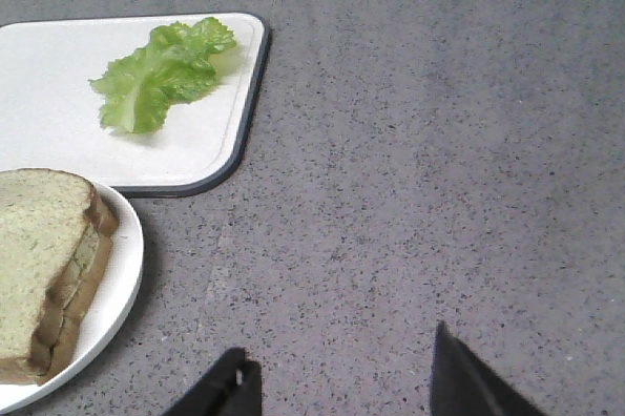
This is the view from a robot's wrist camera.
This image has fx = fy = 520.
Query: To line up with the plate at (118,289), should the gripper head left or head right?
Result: left
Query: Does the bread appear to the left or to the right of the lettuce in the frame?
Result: left
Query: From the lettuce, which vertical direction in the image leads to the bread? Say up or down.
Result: down
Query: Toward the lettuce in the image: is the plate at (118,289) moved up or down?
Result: up
